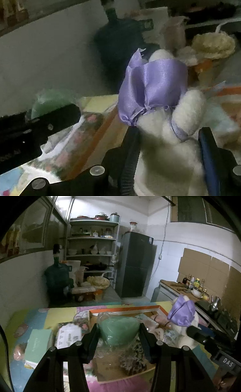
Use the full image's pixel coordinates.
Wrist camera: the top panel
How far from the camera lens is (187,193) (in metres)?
0.10

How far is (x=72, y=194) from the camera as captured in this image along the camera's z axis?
0.07 metres

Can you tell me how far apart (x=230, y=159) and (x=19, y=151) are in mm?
125

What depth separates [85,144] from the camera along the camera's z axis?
305 millimetres

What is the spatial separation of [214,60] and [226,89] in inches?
35.18

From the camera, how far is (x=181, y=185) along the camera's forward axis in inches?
4.00

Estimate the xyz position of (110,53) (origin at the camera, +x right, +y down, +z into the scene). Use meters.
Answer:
(-0.058, -0.236, 1.065)

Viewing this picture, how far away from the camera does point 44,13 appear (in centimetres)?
76.7

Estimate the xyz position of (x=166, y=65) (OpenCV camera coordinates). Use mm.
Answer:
(28, -20, 121)

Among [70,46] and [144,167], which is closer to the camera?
[144,167]

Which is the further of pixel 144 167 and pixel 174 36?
pixel 174 36

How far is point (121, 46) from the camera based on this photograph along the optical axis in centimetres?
102.2

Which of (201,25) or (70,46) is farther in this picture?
(201,25)

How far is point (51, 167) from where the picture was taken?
0.852 ft

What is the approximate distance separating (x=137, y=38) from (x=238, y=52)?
648mm

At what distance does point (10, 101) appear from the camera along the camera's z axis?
0.61 meters

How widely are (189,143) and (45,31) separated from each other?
0.81 meters
